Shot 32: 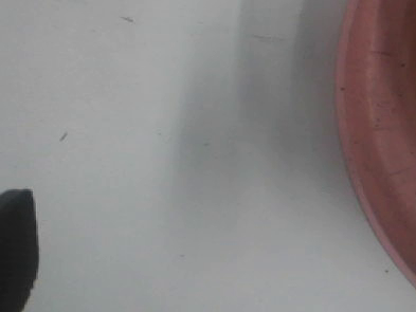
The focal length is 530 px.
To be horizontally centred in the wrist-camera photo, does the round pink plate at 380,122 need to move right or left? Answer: left
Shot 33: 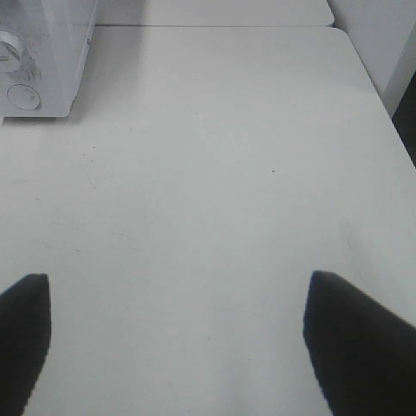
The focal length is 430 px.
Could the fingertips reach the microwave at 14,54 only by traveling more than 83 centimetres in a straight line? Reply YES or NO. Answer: NO
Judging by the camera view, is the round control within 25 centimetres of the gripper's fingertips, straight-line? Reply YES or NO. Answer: NO
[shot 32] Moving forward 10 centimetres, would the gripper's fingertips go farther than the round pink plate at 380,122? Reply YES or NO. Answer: YES
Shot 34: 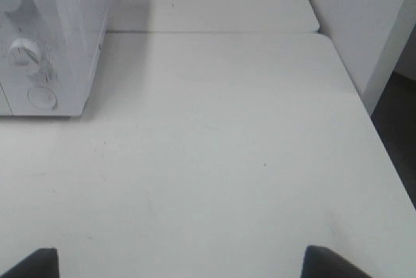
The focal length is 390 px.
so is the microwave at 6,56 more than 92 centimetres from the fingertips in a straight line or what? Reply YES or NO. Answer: NO
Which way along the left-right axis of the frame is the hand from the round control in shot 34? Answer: right
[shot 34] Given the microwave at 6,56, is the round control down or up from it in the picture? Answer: down
